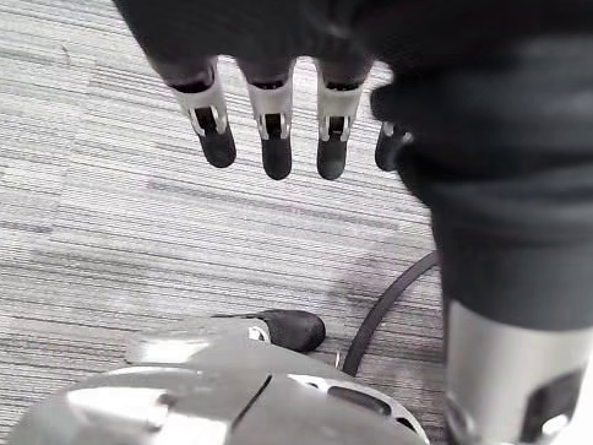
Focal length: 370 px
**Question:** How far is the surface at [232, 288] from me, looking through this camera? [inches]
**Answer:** 24.3 inches

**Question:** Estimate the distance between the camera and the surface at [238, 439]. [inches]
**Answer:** 3.6 inches

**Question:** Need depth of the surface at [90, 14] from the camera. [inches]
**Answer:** 26.8 inches

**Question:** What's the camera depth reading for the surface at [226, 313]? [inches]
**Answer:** 24.0 inches

